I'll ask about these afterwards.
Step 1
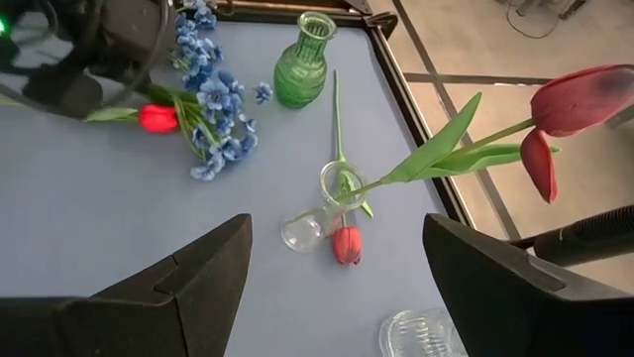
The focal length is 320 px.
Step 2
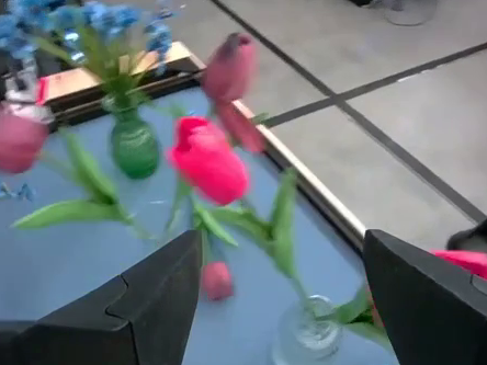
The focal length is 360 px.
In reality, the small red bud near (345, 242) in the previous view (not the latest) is 3.7 centimetres wide.
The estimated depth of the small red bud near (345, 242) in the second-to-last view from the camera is 39.1 centimetres.
